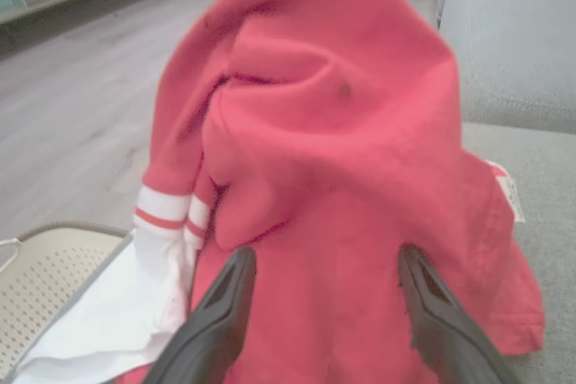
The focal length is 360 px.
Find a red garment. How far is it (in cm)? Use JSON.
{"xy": [306, 139], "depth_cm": 9.9}
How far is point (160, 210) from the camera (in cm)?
14.1
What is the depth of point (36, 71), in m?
1.411
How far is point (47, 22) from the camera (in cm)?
188.8
